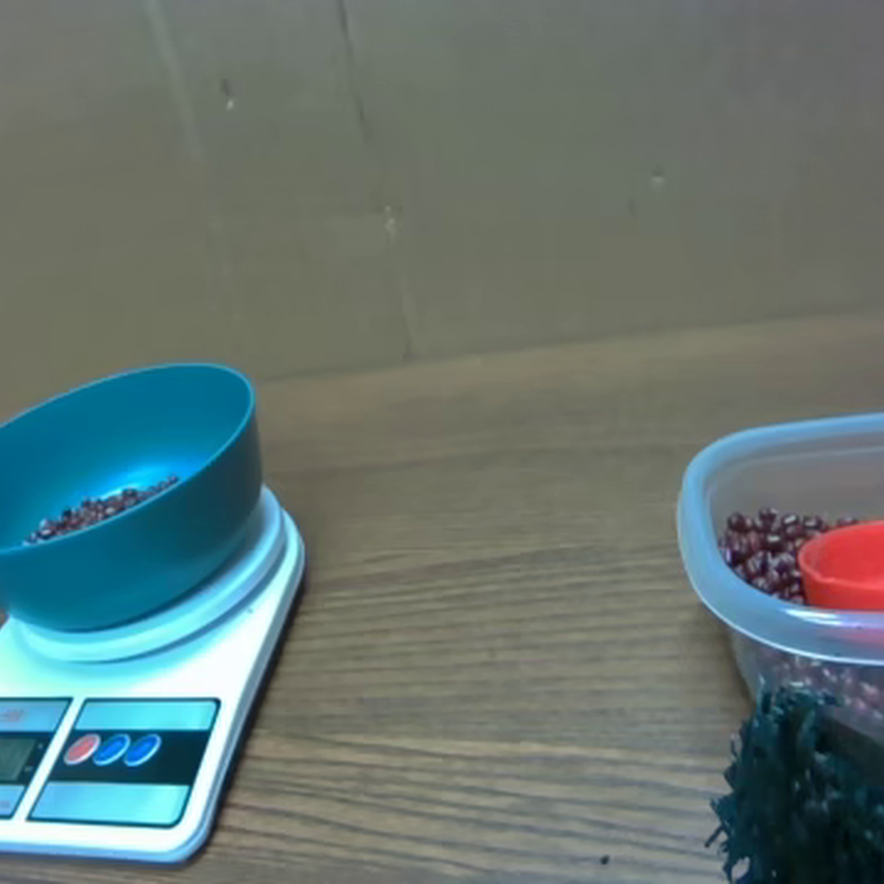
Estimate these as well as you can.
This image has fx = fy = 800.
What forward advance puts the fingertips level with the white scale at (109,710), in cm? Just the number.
18.9

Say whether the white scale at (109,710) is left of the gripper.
yes

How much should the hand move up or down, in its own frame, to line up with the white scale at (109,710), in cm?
17.6 down

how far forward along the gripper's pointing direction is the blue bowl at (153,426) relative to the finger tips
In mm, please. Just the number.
353

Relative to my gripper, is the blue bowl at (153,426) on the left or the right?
left

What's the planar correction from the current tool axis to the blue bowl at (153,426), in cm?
12.1 left / 11.4 down

